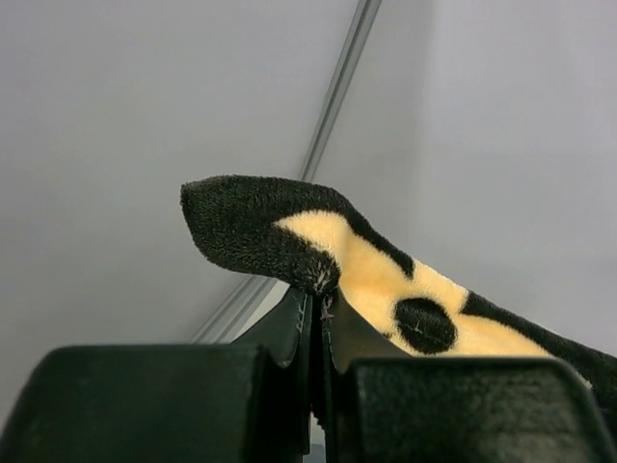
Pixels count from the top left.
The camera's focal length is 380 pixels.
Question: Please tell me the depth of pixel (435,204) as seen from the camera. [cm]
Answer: about 81.2 cm

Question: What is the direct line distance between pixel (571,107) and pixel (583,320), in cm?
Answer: about 46.4 cm

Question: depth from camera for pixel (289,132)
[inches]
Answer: about 28.0 in

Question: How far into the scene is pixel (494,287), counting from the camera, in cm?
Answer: about 85.4 cm

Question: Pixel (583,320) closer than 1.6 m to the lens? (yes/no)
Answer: yes

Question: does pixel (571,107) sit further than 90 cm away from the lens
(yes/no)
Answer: no

